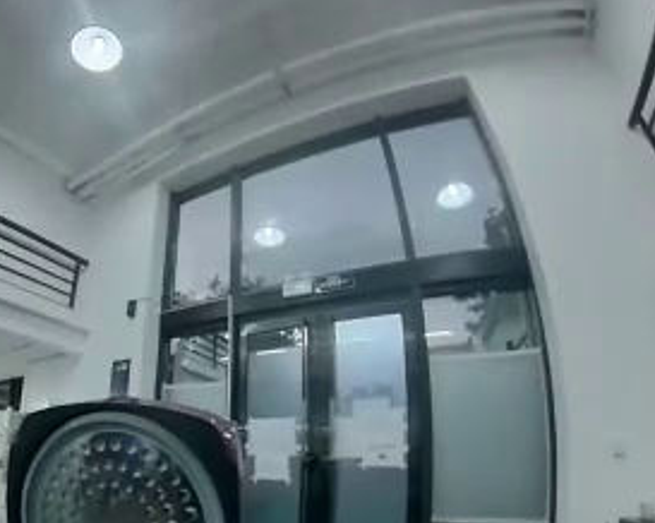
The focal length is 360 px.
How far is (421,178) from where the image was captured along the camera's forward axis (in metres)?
3.672

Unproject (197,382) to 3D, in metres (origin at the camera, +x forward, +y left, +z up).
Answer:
(3.283, 1.233, -1.155)

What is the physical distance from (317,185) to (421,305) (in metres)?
1.628

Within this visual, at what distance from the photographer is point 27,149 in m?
3.659

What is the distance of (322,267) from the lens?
3.485m

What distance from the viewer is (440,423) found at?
2645mm

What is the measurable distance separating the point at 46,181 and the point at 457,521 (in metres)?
5.660

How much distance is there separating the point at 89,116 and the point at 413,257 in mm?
3812

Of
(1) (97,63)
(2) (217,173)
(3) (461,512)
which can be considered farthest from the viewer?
(2) (217,173)

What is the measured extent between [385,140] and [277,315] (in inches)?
81.80

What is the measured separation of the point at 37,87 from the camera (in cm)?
326.0

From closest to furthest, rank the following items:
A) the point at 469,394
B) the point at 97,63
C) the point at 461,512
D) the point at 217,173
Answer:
1. the point at 461,512
2. the point at 469,394
3. the point at 97,63
4. the point at 217,173

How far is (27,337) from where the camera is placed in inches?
111.95

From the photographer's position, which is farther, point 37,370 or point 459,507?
point 37,370

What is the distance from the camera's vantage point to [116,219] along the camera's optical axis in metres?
4.251

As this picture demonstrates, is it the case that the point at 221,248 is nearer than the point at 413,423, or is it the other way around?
the point at 413,423

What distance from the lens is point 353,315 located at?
10.492 ft

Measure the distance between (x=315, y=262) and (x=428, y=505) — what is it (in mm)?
2246

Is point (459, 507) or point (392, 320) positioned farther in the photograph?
point (392, 320)

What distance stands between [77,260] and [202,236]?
166.4 cm

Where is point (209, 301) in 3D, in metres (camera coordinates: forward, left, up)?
(3.611, 1.169, -0.366)

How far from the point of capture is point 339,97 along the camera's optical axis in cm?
397.6

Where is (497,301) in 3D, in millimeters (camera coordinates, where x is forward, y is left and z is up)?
(2992, -1338, -243)
